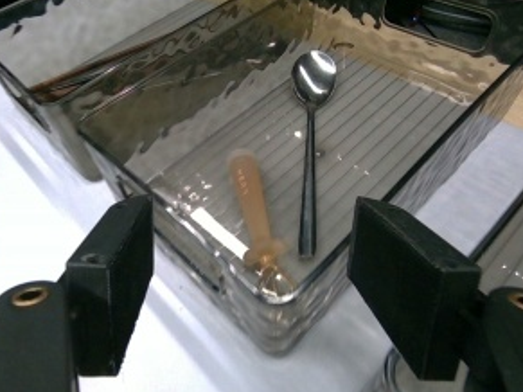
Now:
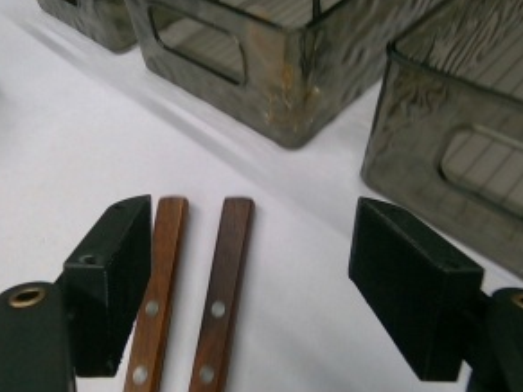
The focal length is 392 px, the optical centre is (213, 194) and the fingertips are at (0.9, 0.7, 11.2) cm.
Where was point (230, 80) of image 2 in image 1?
[208, 279]
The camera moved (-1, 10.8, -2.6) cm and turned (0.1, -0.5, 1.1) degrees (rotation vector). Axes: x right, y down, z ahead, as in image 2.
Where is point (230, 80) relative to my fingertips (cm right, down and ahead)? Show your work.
Match in image 1: (208, 279)
Lens distortion: small
Without the rotation = (208, 279) rotated by (-0.1, 0.5, -1.1) degrees = (213, 280)
Parallax in y = 280 - 80 = 200 px
Pixels from centre = 280 - 194 = 86 px
Depth = (focal length · move down - pixels from centre · move ahead) / parallax = (392 · 10.8 - 86 · (-2.6)) / 200 = (4233.6 - (-223.6)) / 200 = 4457.2 / 200 = 22.3 cm
Right of the camera = (x - centre x) · depth / focal length = (230 - 213) · 22.3 / 392 = 1.0 cm
Down from the camera = (y - centre y) · depth / focal length = (80 - 194) · 22.3 / 392 = -6.5 cm
From the fingertips = (right, down, depth) - fingertips = (1.0, -6.5, 22.3) - (0.9, 0.7, 11.2) = (0.1, -7.2, 11.1) cm
Is that point where the fingertips would close? no
